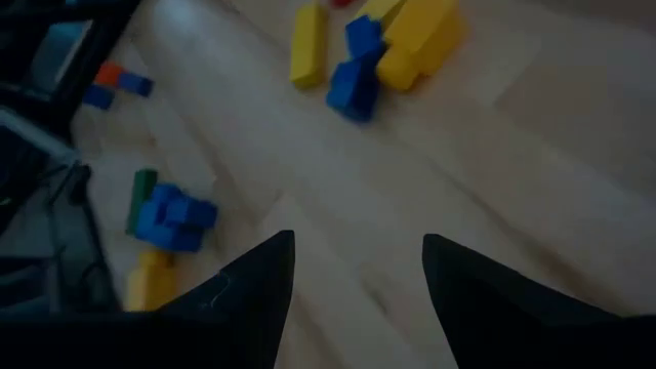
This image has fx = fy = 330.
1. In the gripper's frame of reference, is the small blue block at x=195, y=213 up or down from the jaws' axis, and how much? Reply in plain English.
The gripper's vertical error to the small blue block at x=195, y=213, expressed in its own frame, is 7.3 centimeters down.
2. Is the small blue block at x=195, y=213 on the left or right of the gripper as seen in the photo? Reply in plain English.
Compared with the jaws, the small blue block at x=195, y=213 is off to the left.
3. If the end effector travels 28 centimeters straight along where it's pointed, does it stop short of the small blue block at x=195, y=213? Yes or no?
no
